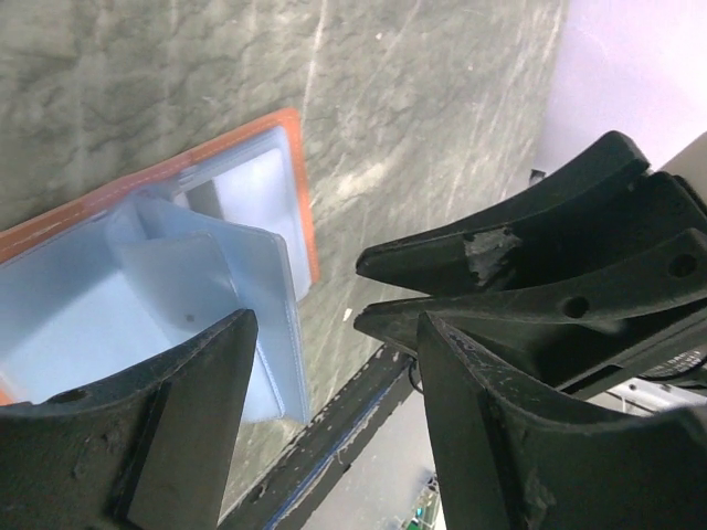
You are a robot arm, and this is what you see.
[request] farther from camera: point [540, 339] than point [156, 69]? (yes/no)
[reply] Yes.
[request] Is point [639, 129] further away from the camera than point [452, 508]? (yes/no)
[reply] Yes.
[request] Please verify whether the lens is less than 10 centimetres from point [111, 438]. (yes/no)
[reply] Yes.
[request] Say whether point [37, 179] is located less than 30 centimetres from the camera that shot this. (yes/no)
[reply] Yes.
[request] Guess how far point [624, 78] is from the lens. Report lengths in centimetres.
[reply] ~54.2 centimetres.
